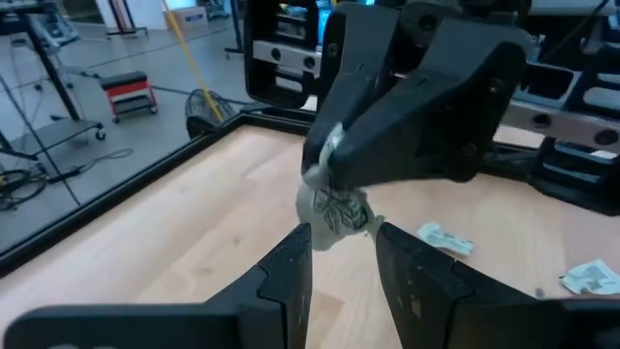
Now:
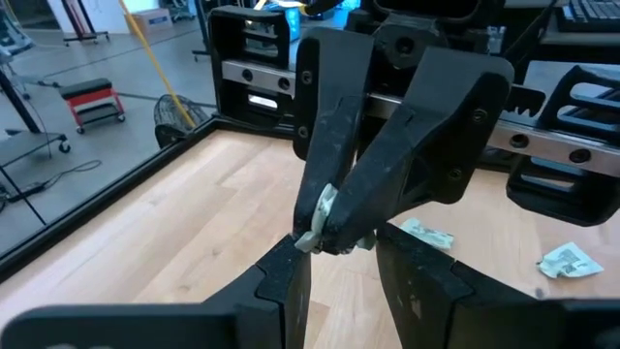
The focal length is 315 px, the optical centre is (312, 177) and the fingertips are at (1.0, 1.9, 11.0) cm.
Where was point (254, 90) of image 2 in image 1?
[281, 73]
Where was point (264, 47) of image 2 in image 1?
[295, 30]
